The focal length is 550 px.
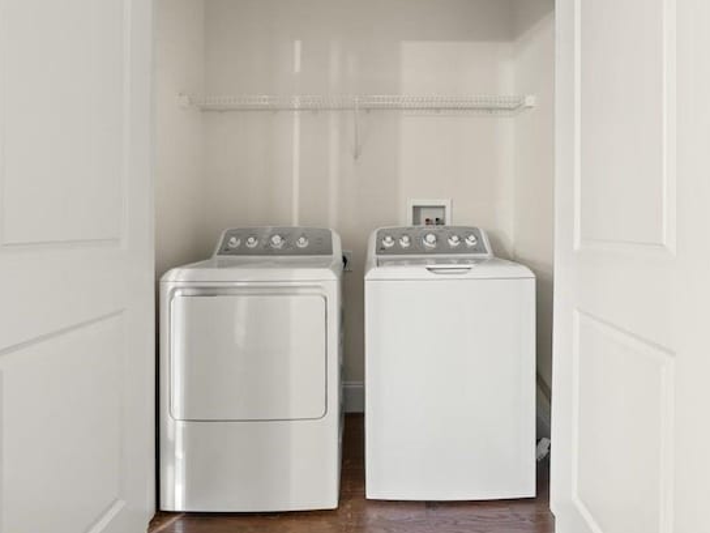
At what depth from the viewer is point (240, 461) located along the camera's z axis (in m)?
1.83

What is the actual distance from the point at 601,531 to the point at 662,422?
0.47 m

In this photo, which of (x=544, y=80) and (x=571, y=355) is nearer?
(x=571, y=355)

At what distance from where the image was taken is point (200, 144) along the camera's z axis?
2636mm

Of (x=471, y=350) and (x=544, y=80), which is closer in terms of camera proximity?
(x=471, y=350)

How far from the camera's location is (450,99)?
2.60 m

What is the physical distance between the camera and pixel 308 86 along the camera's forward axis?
2672 millimetres

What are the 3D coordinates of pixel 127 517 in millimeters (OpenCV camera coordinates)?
(-618, 682, 1538)

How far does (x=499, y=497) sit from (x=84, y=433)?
1.33 meters

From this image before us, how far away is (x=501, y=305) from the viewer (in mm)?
1843

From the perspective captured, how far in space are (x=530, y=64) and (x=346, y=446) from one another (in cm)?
186

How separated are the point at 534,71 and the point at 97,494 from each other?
2.19 meters

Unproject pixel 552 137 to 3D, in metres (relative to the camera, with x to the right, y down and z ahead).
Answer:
(0.77, -0.50, 2.10)

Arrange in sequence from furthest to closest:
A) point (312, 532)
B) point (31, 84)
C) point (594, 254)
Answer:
point (312, 532)
point (594, 254)
point (31, 84)

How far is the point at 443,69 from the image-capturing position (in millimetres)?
2661

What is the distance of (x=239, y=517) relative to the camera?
1866 millimetres

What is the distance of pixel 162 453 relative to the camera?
1.85 metres

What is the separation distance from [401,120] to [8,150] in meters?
1.94

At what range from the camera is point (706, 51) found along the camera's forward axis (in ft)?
2.74

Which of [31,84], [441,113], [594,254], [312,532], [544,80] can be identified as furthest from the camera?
[441,113]

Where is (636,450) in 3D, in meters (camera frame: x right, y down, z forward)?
(0.58, 0.38, 1.13)

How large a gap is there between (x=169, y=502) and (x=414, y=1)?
2408mm
